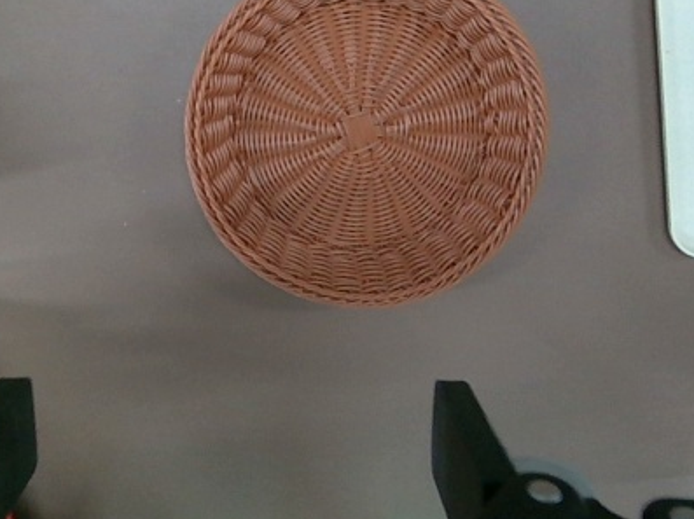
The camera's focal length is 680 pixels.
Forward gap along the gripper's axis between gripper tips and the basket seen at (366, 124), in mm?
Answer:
435 millimetres
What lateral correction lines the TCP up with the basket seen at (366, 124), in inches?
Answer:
right 3.2 inches
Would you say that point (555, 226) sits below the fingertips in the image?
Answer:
no
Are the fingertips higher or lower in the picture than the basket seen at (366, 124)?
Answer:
lower
